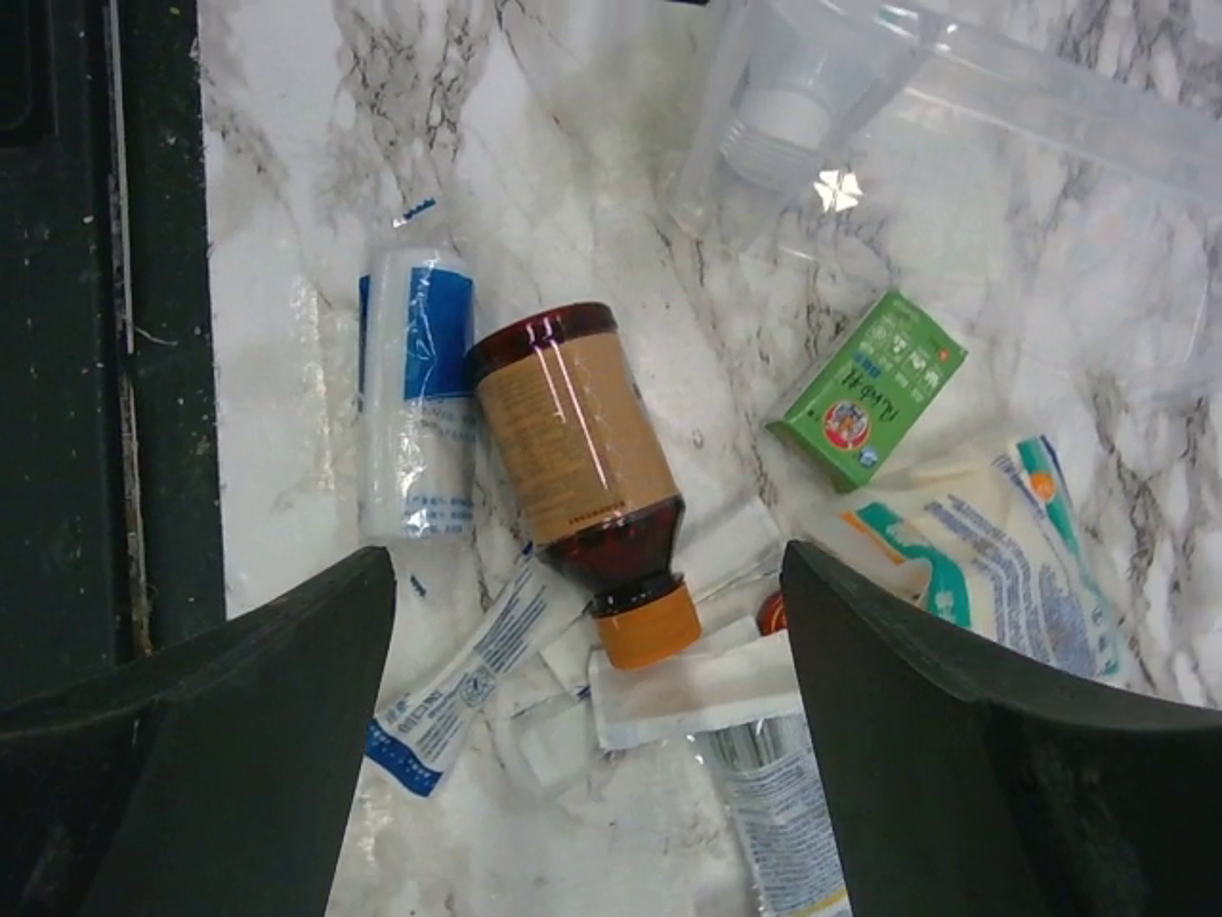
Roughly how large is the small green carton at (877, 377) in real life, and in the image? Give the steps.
Physical span ~ 5.8 cm
Opposite edges: (809, 457), (929, 318)
Span in pixels = sqrt((929 - 809)**2 + (457 - 318)**2) = 184 px
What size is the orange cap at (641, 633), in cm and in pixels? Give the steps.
Physical span ~ 2.6 cm
Opposite edges: (606, 648), (695, 612)
Span in pixels = sqrt((695 - 606)**2 + (648 - 612)**2) = 96 px
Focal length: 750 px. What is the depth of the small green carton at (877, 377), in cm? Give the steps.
Distance from the camera = focal length * physical span / span in pixels = 750 * 5.8 / 184 = 23.6 cm
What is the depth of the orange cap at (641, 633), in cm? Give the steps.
Distance from the camera = focal length * physical span / span in pixels = 750 * 2.6 / 96 = 20.3 cm
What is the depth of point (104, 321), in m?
0.230
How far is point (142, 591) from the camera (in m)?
0.228
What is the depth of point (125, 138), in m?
0.237
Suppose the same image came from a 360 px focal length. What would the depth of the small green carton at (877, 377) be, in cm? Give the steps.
Distance from the camera = focal length * physical span / span in pixels = 360 * 5.8 / 184 = 11.3 cm
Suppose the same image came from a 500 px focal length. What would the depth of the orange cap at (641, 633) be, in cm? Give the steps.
Distance from the camera = focal length * physical span / span in pixels = 500 * 2.6 / 96 = 13.5 cm
